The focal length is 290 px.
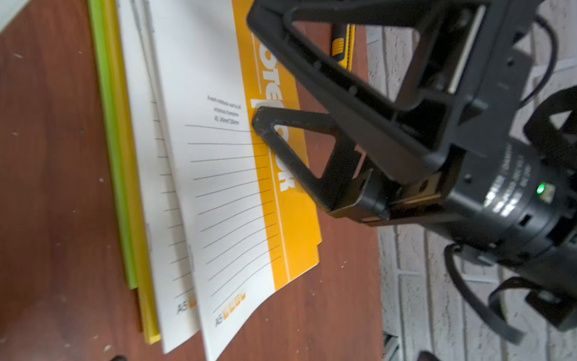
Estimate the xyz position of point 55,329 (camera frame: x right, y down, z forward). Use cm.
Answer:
(-9.8, 5.9, 11.2)

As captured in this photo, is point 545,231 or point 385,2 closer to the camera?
point 385,2

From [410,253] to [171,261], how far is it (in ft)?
1.419

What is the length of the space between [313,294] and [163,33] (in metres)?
0.240

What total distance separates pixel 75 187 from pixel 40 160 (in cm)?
1.6

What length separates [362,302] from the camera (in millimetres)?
378

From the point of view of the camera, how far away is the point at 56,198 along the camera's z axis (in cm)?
11.8

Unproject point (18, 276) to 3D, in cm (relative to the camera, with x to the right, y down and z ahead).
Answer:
(-10.6, 3.5, 10.5)

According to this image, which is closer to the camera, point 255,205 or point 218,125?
point 218,125

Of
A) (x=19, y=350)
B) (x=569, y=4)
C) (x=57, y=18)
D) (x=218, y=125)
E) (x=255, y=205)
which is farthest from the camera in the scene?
(x=569, y=4)

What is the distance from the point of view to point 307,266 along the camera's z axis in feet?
0.813

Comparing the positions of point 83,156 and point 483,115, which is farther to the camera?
point 83,156

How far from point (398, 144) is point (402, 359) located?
0.517m

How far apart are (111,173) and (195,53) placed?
0.077m

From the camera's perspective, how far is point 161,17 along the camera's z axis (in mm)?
146

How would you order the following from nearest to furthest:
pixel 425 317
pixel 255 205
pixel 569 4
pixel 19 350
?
pixel 19 350
pixel 255 205
pixel 569 4
pixel 425 317

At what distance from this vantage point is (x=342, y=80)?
0.105 meters

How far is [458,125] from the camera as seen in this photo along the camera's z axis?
10.3cm

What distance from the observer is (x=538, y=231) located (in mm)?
137

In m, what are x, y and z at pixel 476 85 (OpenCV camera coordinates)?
(0.061, -0.028, 0.099)

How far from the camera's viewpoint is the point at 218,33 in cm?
18.2

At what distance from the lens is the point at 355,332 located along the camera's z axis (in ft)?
1.175
